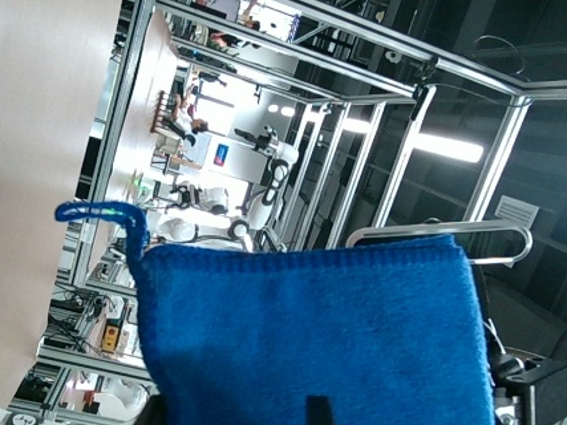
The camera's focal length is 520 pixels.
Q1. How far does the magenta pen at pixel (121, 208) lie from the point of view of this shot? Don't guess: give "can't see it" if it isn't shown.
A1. can't see it

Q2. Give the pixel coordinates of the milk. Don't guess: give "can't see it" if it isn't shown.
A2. can't see it

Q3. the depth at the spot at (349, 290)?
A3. 17.1 centimetres

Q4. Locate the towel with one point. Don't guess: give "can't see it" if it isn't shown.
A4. (307, 324)

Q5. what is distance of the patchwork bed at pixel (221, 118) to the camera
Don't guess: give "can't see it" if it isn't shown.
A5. can't see it

